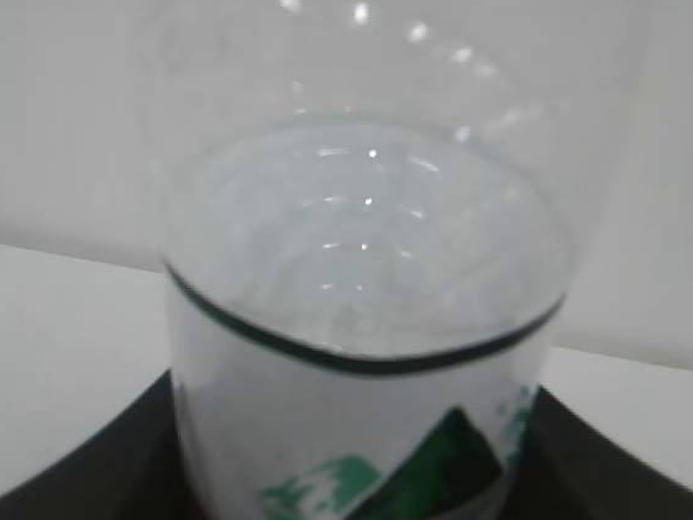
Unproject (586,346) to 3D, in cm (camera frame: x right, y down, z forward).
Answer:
(14.3, 5.1, 36.5)

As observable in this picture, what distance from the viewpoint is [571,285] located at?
341mm

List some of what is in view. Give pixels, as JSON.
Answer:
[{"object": "bottle", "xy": [367, 374]}]

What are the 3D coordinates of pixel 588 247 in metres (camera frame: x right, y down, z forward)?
(0.130, -0.007, 0.329)

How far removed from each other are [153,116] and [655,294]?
0.959 feet

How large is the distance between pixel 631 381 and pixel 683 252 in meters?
0.074

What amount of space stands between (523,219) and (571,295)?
58 mm

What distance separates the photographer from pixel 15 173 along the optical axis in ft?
1.231

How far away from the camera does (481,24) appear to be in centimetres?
27.7

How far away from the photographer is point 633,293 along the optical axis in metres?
0.340

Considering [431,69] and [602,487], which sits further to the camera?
[431,69]

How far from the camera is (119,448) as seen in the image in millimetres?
79

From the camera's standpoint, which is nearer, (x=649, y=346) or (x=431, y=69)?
(x=431, y=69)

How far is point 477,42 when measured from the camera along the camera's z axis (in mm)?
282

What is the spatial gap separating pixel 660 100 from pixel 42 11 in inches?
12.10

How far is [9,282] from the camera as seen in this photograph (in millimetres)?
366

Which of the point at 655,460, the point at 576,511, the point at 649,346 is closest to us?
the point at 576,511

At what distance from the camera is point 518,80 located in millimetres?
288
